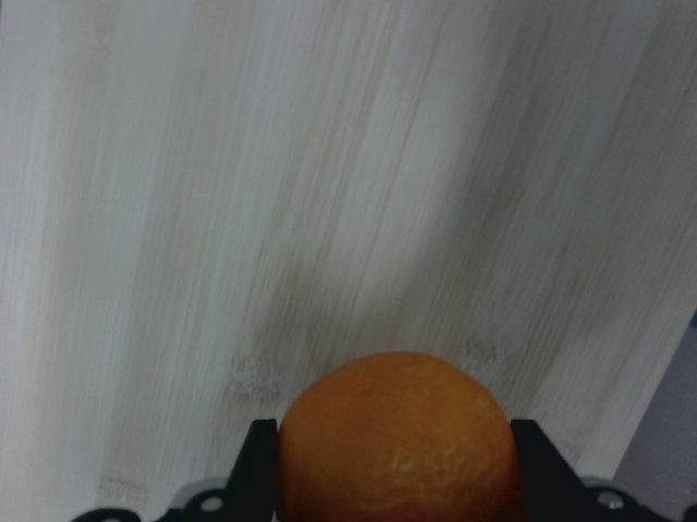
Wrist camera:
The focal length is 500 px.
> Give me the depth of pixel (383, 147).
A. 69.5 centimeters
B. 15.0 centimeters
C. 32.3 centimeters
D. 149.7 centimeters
B.
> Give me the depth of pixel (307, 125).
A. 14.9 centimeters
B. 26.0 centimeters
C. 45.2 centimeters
A.
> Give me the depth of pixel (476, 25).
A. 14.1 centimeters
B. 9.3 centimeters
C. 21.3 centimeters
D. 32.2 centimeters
A.
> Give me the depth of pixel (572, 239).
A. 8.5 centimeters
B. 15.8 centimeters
B.
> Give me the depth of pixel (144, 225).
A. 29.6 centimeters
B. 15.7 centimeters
B.
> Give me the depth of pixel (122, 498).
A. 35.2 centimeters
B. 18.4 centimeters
B.
